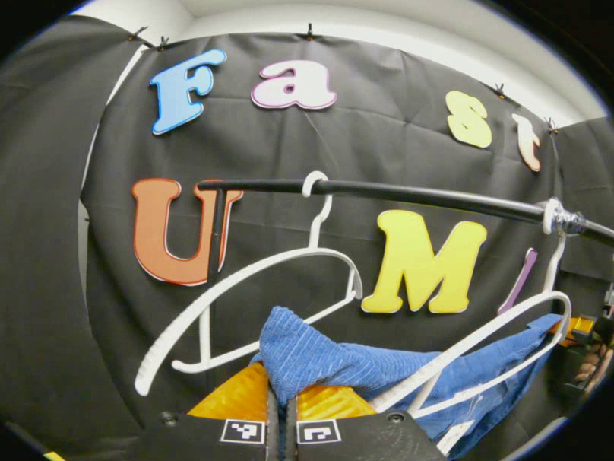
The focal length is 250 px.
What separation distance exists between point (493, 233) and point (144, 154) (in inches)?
40.44

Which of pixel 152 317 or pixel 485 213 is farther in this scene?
pixel 152 317

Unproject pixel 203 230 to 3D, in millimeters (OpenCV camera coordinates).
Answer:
(-239, -2, 524)

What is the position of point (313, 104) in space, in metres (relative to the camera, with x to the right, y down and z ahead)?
(0.024, -0.373, 0.556)

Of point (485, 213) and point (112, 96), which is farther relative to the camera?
point (112, 96)

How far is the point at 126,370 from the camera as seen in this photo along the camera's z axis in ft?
1.67

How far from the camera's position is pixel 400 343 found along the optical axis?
0.57 m

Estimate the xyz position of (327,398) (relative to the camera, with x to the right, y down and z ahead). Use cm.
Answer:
(1.1, 8.2, 8.1)

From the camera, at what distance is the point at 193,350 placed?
0.54 m

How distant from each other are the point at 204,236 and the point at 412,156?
1.860 ft

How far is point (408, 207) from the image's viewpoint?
556 millimetres

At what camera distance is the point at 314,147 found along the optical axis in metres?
0.56

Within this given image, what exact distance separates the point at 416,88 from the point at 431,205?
2.218 feet

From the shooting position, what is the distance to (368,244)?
547mm

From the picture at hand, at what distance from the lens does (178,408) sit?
0.55m

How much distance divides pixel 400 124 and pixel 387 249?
1.272 feet

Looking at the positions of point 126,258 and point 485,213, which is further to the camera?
point 126,258

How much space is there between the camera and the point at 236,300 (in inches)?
21.05

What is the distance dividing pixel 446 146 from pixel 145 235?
0.86 metres

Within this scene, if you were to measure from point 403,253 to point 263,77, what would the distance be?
2.163 ft

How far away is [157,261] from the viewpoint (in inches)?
20.57
